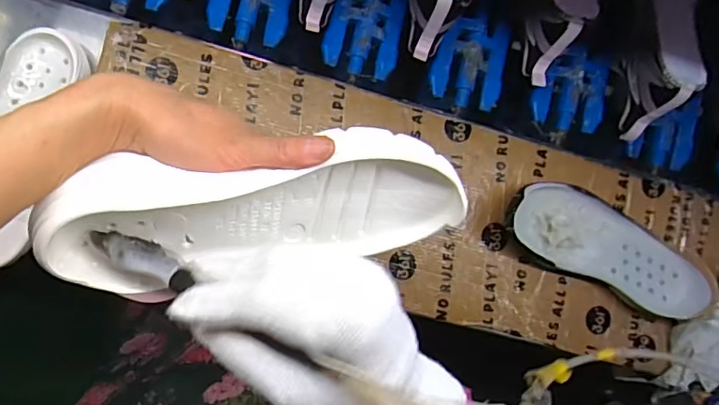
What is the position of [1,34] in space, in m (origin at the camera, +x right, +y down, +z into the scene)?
(-0.365, -0.172, 0.502)

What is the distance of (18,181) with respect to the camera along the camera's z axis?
0.230 meters

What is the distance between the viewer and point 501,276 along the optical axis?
0.633 m

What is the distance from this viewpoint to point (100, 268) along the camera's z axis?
294mm

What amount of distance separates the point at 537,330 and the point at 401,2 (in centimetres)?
42.0

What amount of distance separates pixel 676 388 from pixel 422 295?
32.6cm

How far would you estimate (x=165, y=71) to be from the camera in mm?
539

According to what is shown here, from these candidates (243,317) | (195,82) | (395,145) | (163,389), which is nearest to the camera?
(243,317)

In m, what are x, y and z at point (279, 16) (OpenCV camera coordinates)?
(-0.094, -0.215, 0.605)

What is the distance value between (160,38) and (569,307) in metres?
0.556

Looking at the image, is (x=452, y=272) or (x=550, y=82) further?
(x=550, y=82)

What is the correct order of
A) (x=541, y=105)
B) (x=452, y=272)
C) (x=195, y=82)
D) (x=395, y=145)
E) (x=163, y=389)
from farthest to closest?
(x=541, y=105) → (x=452, y=272) → (x=195, y=82) → (x=163, y=389) → (x=395, y=145)

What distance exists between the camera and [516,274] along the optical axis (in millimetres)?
636

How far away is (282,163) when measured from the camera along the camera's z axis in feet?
0.956

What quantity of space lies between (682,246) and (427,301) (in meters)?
0.317

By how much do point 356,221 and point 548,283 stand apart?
0.371 m

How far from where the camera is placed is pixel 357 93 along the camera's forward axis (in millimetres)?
589

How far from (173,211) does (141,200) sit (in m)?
0.022

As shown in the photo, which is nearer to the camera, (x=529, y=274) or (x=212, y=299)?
(x=212, y=299)

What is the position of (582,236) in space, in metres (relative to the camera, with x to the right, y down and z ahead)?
(0.252, 0.039, 0.631)

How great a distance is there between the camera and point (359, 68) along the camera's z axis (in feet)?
2.048

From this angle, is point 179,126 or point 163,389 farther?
point 163,389

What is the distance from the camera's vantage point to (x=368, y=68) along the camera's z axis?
0.641 metres
